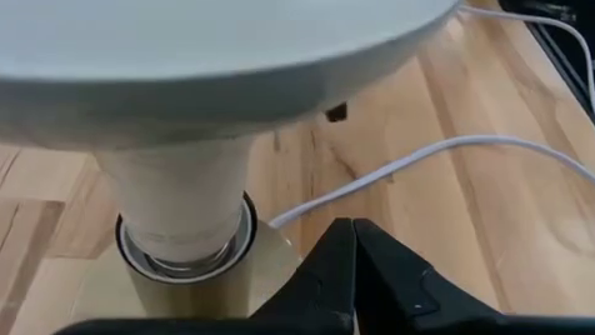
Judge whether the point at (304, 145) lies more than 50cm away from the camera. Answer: no
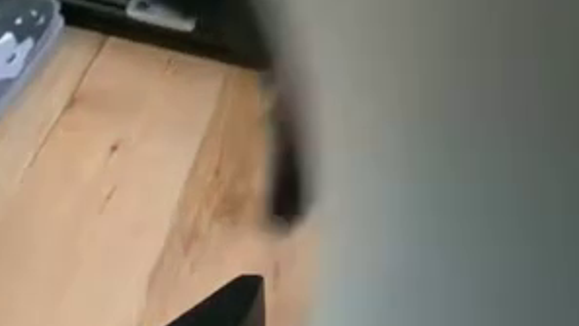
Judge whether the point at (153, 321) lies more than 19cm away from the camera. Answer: yes
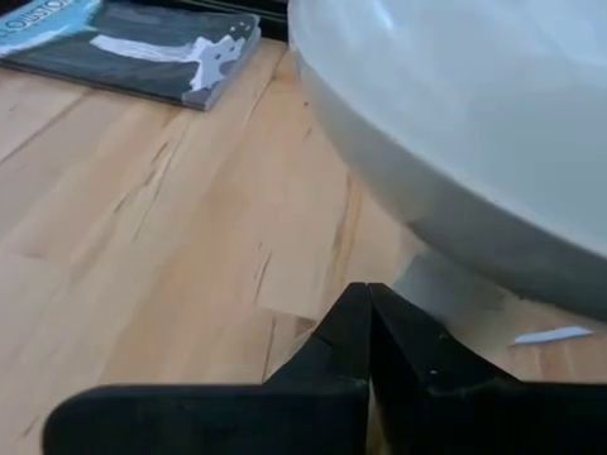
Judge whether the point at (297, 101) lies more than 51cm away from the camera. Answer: no
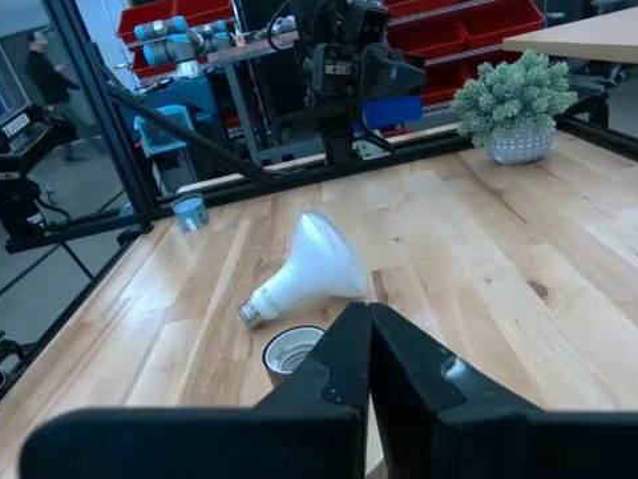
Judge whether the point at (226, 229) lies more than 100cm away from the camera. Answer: no
